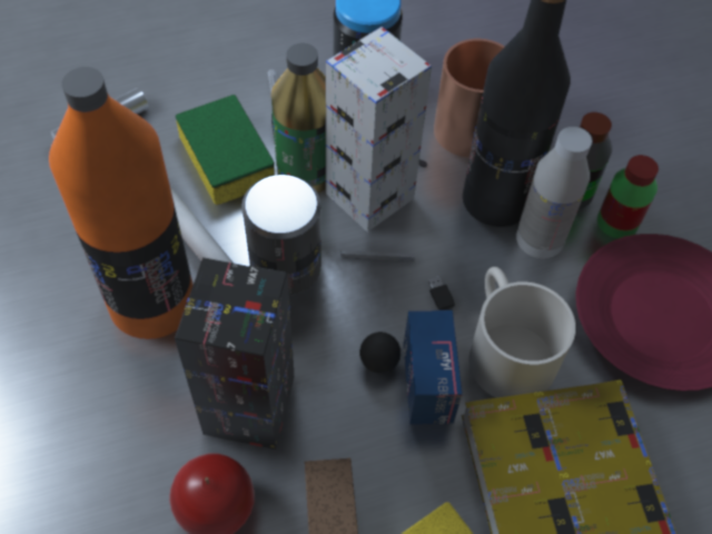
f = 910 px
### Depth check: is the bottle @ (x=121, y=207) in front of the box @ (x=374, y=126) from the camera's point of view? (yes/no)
Yes.

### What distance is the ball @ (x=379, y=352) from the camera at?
84.7cm.

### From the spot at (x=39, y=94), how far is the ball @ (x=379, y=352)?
53.1cm.

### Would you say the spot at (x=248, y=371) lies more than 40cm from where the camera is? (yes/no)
Yes.

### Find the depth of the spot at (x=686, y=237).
97.4cm.

